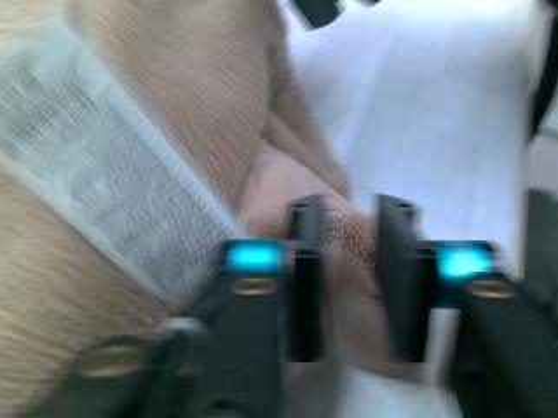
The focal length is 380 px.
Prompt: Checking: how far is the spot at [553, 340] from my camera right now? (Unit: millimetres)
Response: 54 mm

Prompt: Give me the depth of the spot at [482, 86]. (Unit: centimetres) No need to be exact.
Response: 26 cm

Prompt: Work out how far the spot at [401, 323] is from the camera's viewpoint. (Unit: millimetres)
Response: 83 mm

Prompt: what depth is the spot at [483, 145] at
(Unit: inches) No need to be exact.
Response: 9 in

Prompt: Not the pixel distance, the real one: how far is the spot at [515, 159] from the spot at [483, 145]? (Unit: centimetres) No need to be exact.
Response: 2 cm

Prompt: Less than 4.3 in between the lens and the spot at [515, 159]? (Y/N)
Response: N

